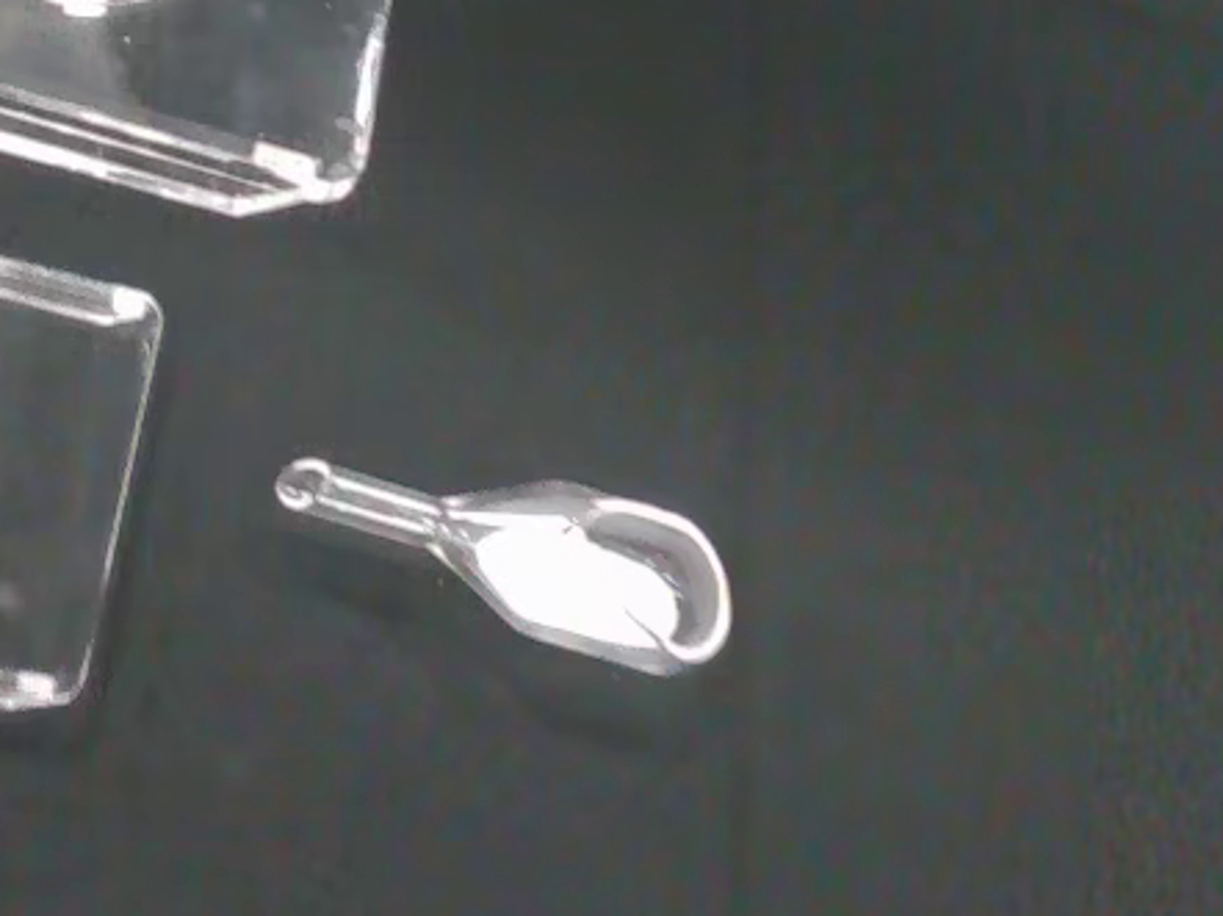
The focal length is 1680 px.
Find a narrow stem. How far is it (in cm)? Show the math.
Position in the image: (314, 488)
Opposite edges: (281, 478), (442, 529)
Apparent size = √((442 − 281)² + (529 − 478)²) = 169 px
Actual size ≈ 3.8 cm
Depth = focal length × actual size ÷ apparent size = 1680 × 3.8 ÷ 169 = 37.8 cm
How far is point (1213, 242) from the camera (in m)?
0.521
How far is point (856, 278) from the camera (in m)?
0.467
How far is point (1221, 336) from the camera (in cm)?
50.2
